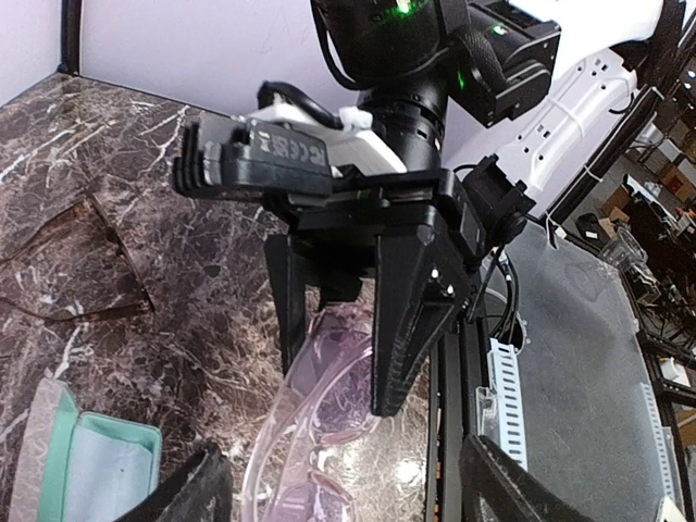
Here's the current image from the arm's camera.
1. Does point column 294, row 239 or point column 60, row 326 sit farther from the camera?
point column 60, row 326
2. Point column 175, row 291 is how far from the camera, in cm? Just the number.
32.8
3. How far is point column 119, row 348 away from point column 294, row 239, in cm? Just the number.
20.6
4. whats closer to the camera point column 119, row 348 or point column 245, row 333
point column 119, row 348
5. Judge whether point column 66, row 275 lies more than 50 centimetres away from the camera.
No.
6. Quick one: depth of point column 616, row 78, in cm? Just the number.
28.7
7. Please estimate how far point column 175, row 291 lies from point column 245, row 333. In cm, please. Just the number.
7.8
